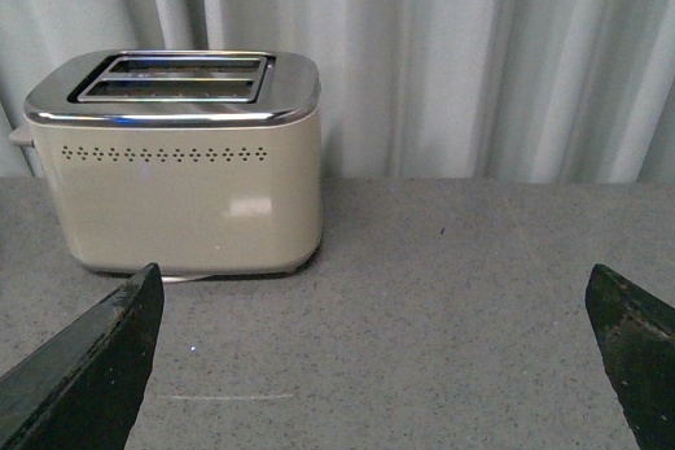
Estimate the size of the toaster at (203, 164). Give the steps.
Physical size ≈ 23.8 cm
Edges: (42, 164), (319, 164)
Size in pixels = 319 - 42 = 277 px
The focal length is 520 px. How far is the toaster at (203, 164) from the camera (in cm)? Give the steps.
Distance = focal length × physical size / size in pixels = 520 × 23.8 / 277 = 44.7 cm
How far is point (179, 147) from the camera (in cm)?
41.7
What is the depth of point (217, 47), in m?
0.594
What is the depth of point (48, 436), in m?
0.065
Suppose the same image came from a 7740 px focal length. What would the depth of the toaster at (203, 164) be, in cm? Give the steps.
Distance = focal length × physical size / size in pixels = 7740 × 23.8 / 277 = 665.0 cm
